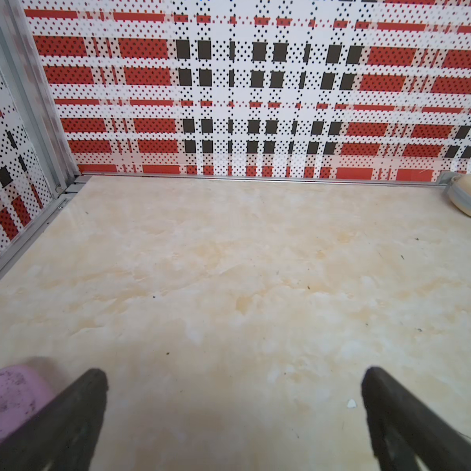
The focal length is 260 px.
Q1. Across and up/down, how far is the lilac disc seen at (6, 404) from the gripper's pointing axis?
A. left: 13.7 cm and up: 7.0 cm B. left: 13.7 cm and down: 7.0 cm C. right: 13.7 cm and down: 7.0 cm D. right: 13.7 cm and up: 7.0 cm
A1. B. left: 13.7 cm and down: 7.0 cm

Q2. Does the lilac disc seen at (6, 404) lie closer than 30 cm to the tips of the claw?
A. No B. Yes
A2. B. Yes

